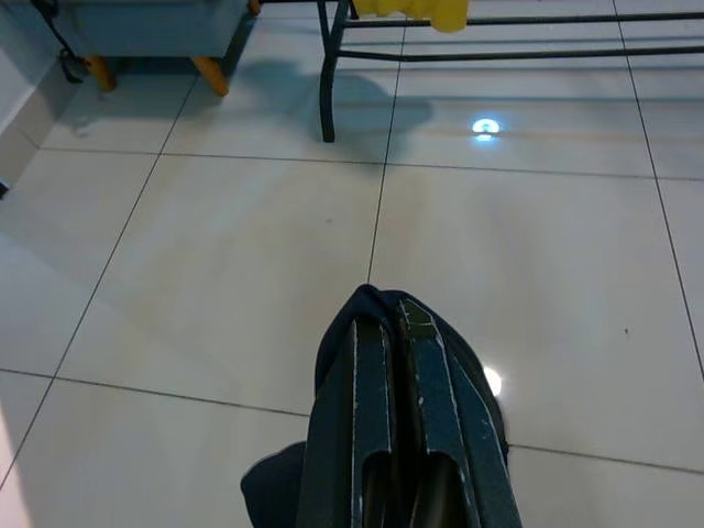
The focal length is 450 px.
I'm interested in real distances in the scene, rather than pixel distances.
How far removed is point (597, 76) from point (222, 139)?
0.88 metres

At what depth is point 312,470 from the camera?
0.06 m

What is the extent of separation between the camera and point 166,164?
3.367 feet

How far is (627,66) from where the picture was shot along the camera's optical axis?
1.02 meters

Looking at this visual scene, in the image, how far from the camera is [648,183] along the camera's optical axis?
0.86m

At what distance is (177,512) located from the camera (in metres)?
0.67

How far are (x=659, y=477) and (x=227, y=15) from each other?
114.8cm

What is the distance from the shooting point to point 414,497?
6.4cm

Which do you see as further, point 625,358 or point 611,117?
point 611,117

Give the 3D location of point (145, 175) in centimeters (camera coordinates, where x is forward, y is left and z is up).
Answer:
(101.8, 47.8, 19.7)

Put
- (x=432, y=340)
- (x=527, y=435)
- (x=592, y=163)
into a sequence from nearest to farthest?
1. (x=432, y=340)
2. (x=527, y=435)
3. (x=592, y=163)

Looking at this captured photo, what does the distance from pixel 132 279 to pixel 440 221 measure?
2.026 ft

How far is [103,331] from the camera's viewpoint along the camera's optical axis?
2.735 feet

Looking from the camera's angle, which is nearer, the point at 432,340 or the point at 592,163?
the point at 432,340

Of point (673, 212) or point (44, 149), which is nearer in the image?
point (673, 212)

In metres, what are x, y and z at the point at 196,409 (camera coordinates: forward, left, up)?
(0.743, 0.265, -0.248)

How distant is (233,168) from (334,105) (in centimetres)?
28.9

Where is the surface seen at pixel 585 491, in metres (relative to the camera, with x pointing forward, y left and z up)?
(0.613, -0.321, -0.319)

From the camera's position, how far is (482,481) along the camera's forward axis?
63 mm

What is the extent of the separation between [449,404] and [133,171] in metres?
1.12

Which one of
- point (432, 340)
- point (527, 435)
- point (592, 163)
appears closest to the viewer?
point (432, 340)

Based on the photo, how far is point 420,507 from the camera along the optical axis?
0.06 meters

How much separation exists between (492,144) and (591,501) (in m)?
0.67
